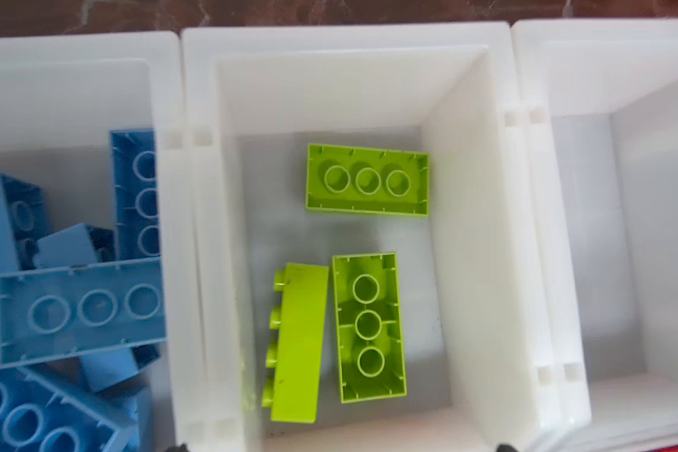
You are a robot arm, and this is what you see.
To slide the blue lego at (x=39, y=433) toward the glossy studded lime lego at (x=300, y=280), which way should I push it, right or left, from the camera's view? right
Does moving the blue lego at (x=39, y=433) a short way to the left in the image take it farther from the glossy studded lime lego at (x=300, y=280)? yes
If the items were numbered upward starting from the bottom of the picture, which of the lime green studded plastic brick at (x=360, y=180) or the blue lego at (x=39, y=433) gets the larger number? the lime green studded plastic brick
